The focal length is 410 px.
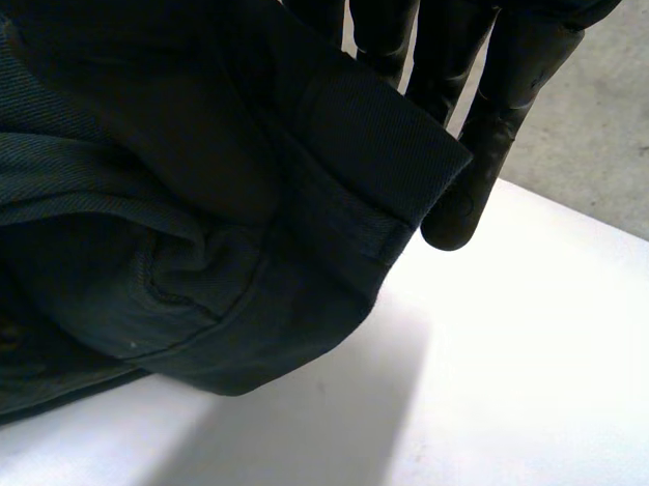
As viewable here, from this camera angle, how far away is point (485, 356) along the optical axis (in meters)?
0.242

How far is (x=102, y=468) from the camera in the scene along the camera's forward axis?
136 mm

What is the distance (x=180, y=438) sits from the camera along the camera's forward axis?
5.94 inches

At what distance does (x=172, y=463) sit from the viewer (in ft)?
0.471

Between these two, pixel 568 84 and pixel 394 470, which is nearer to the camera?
pixel 394 470

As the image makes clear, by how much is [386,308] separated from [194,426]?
13.5 centimetres

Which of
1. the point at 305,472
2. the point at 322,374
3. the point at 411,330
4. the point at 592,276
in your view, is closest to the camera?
the point at 305,472

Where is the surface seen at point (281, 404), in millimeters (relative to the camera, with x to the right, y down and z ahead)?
(-18, 69, 175)

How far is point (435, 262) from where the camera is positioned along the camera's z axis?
1.056 ft

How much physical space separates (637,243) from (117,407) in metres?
0.629

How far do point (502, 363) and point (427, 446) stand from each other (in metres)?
0.088

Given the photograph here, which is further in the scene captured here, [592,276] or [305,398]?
[592,276]

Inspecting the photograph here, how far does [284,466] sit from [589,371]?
21.4 centimetres

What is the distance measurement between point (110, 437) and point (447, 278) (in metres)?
0.238

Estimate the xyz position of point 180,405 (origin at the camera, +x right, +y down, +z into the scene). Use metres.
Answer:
(-0.057, 0.064, 0.161)

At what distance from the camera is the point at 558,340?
11.06 inches

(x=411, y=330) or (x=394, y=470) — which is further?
(x=411, y=330)

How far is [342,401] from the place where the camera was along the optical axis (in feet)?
0.609

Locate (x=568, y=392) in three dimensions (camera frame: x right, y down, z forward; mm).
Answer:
(142, 87, 238)

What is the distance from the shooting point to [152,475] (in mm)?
139

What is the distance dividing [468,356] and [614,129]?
1.546ft

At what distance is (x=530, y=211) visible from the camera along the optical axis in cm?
51.0

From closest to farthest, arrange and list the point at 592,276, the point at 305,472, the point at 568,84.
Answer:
the point at 305,472 → the point at 592,276 → the point at 568,84
